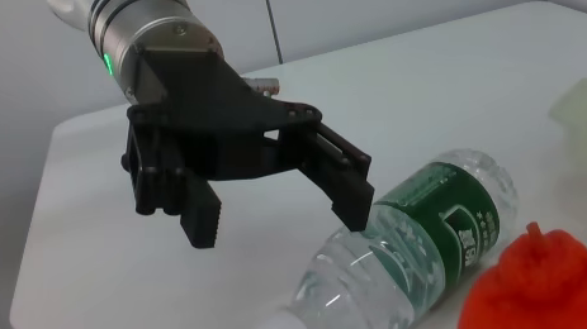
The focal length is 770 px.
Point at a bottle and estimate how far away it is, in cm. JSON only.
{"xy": [408, 249], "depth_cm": 38.4}
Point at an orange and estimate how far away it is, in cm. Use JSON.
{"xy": [561, 306], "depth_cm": 31.6}
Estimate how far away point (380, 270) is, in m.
0.375
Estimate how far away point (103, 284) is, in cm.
50.7
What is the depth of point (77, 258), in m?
0.547
